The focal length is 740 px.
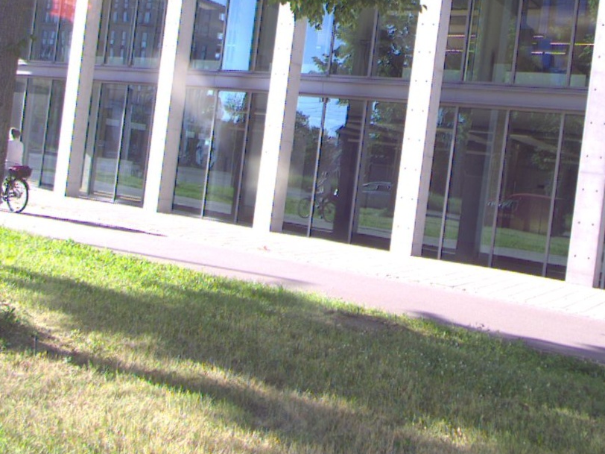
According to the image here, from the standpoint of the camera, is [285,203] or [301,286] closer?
[301,286]

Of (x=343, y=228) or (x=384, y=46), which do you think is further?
(x=384, y=46)

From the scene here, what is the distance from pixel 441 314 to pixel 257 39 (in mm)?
12927

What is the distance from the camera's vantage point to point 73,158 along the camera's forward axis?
21.8 meters

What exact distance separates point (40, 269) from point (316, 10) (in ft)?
14.4

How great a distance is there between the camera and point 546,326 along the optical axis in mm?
9181

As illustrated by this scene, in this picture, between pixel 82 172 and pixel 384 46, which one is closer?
pixel 82 172

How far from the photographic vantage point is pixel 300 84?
58.1ft

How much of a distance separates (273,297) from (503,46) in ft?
38.8

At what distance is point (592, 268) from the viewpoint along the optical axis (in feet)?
43.3

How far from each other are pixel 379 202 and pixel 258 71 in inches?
583

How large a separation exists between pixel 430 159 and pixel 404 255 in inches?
80.1

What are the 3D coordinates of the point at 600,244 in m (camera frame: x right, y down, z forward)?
(5.53, 0.32, 13.28)

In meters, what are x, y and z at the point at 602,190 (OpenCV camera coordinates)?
(5.51, -0.65, 13.10)

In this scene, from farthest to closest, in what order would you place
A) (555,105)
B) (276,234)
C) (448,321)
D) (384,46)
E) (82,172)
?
(384,46) → (82,172) → (276,234) → (555,105) → (448,321)

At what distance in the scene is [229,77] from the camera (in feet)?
67.8

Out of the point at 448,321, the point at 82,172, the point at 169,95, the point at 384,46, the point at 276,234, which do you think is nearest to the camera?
the point at 448,321

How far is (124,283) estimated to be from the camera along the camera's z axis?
867 cm

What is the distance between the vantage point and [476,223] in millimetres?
18217

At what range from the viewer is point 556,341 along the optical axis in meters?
8.36

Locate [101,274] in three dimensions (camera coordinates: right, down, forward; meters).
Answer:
(-2.35, 0.53, 8.89)

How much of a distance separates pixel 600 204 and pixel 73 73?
49.7 ft

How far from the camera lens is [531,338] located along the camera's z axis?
8.38 m
